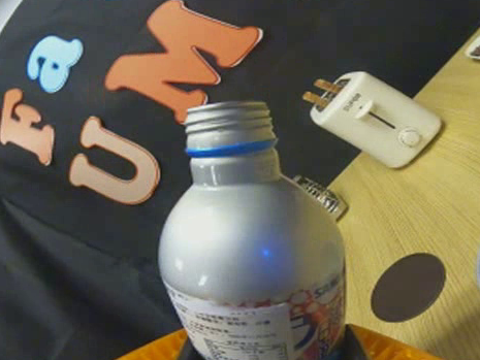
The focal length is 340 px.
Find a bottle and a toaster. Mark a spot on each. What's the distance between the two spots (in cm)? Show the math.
Bottle: at (254, 271), depth ≈ 9.5 cm
Toaster: at (376, 118), depth ≈ 42.3 cm
Difference in the image plane ≈ 22.9 cm
Depth difference = 42.3 - 9.5 = 32.8 cm
Distance = √(difference in the image plane² + depth difference²) = √(22.9² + 32.8²) = 40.0 cm
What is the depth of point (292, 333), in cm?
10.3
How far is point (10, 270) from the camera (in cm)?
101.6
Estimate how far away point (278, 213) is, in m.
0.100
